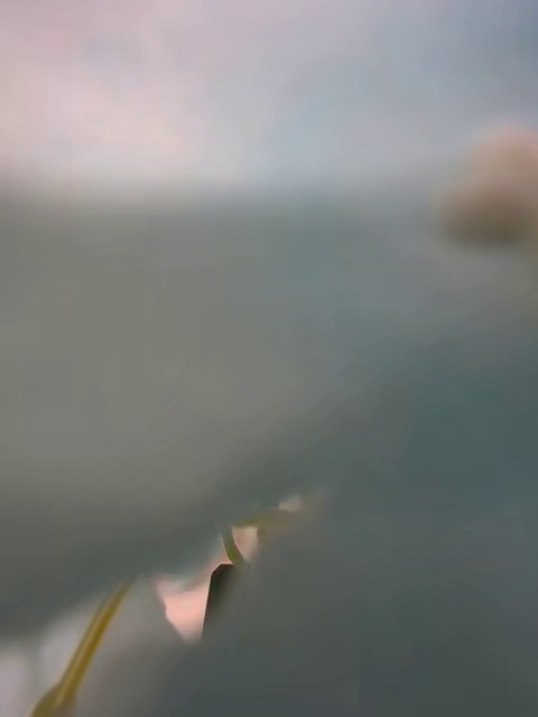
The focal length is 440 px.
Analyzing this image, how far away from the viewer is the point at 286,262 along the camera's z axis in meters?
0.395

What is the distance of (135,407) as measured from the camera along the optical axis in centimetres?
40.4

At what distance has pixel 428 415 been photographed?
0.370m

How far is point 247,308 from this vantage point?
398 mm

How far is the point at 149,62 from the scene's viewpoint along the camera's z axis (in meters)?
0.426

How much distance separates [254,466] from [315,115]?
32.1 cm

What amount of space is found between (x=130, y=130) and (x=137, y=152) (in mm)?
25

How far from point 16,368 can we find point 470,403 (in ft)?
1.363

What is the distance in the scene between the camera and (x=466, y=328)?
369mm

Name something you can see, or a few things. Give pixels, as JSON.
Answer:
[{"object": "tan stem", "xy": [84, 655]}]

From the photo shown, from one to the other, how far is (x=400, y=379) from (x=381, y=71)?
0.911ft

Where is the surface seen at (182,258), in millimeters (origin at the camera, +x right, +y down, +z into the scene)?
(-78, -94, 408)

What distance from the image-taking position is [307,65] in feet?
1.319

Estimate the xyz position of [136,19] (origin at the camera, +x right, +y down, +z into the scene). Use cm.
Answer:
(-12.9, -33.6, 43.0)

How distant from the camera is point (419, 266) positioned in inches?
14.87
